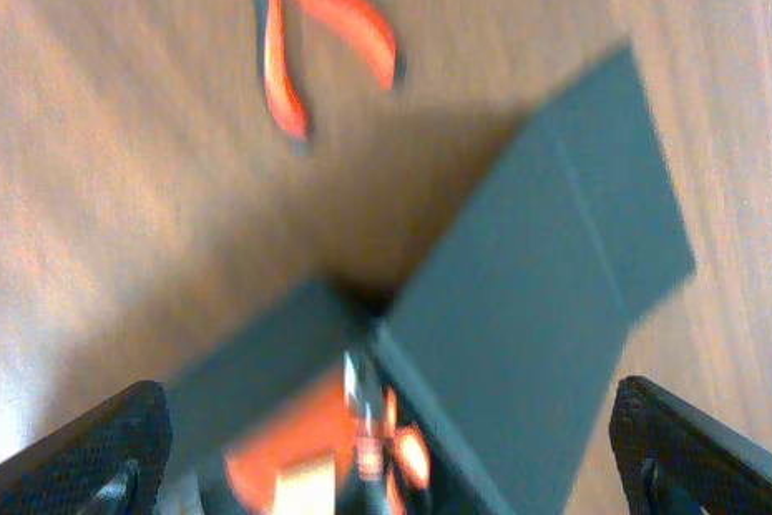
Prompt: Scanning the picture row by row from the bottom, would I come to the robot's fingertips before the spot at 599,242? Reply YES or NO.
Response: YES

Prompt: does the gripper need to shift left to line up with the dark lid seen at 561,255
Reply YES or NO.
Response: NO

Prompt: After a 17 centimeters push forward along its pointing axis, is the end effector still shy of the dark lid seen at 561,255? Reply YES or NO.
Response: YES

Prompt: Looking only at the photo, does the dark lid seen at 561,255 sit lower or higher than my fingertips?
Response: higher

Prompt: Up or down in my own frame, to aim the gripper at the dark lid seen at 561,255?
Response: down

